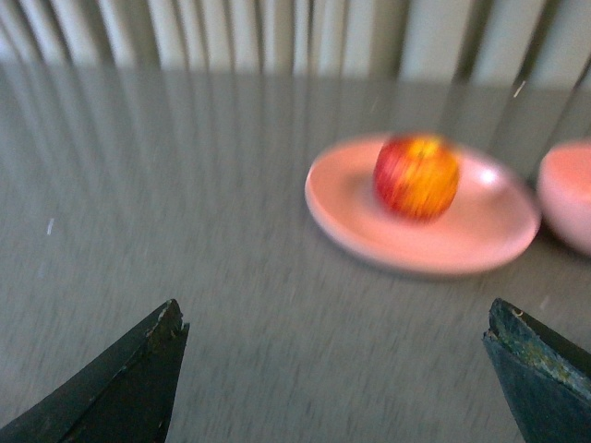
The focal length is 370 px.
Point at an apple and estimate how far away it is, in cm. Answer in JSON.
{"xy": [416, 176], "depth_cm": 28.5}
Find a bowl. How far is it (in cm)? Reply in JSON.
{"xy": [568, 194], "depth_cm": 27.4}
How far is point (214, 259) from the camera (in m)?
0.295
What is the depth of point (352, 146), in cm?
38.8
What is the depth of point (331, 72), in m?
0.676
